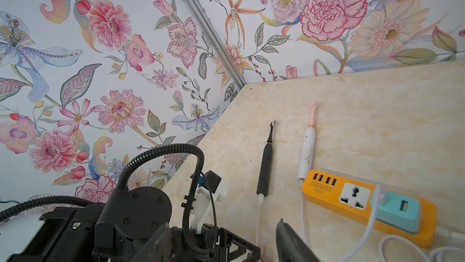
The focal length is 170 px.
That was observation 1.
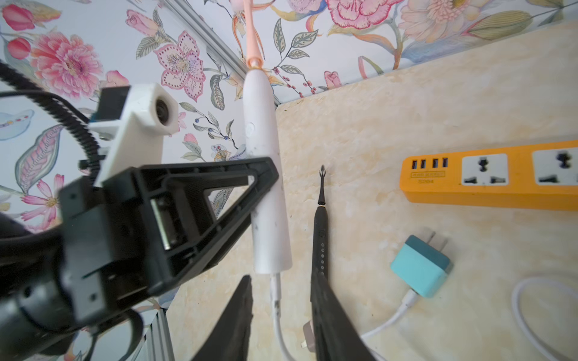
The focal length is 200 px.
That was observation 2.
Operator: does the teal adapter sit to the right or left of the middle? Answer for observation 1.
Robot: Right
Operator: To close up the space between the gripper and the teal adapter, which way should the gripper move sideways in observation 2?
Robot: Right
